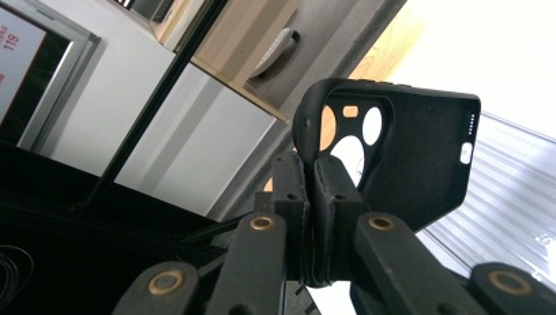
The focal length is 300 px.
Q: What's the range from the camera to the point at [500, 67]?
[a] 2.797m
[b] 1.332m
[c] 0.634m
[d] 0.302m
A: d
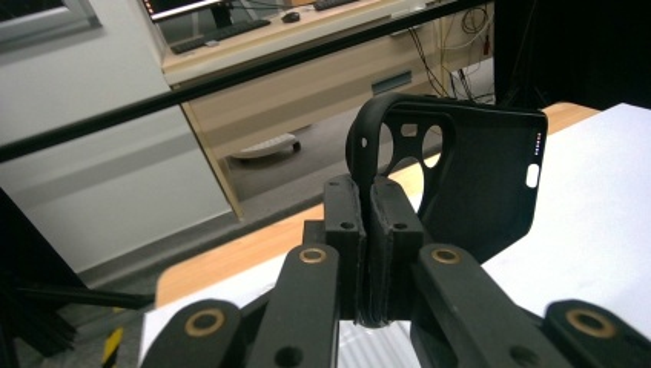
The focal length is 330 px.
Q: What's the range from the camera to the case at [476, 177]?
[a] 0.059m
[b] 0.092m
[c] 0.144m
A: c
